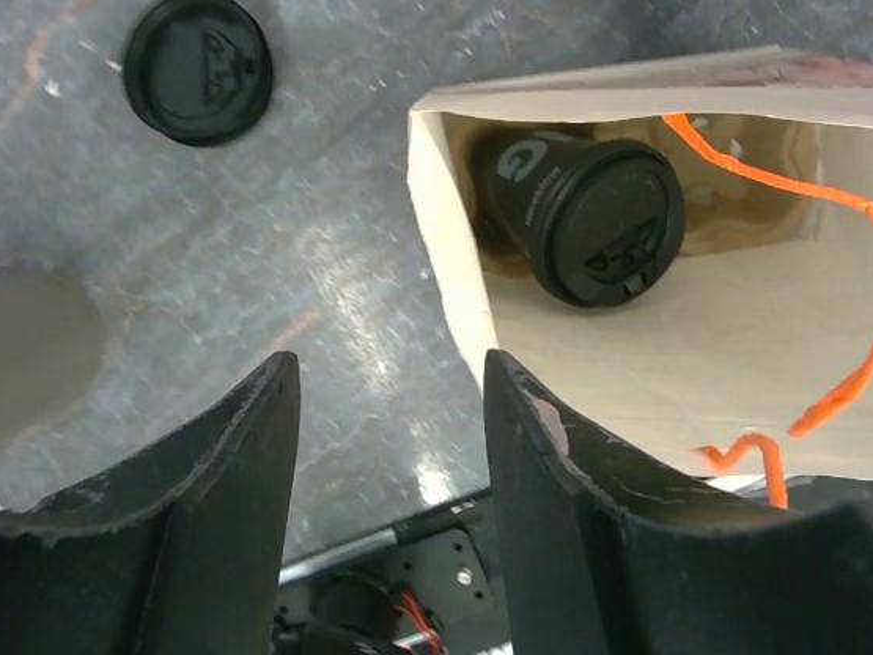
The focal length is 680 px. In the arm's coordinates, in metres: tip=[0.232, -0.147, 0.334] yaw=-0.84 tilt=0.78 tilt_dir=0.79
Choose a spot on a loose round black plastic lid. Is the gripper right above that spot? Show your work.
Loose round black plastic lid: pixel (197, 66)
Spot straight below the gripper: (421, 255)
Error right in the image ≈ -0.139 m
Error up in the image ≈ 0.123 m
Image right, in the arm's axes = (cos(yaw), sin(yaw)) = (cos(-0.84), sin(-0.84)) = (0.667, -0.745)
Image up, in the arm's axes = (-sin(yaw), cos(yaw)) = (0.745, 0.667)
Move = error right × image right + error up × image up = -0.139 × (0.667, -0.745) + 0.123 × (0.745, 0.667) = (-0.001, 0.186) m
New position = tip + move = (0.232, -0.147) + (-0.001, 0.186) = (0.231, 0.039) m
Length of the move = √((-0.001)² + 0.186²) = 0.186 m
Lined up (within 0.02 m)? 0.186 ≥ 0.02, so no
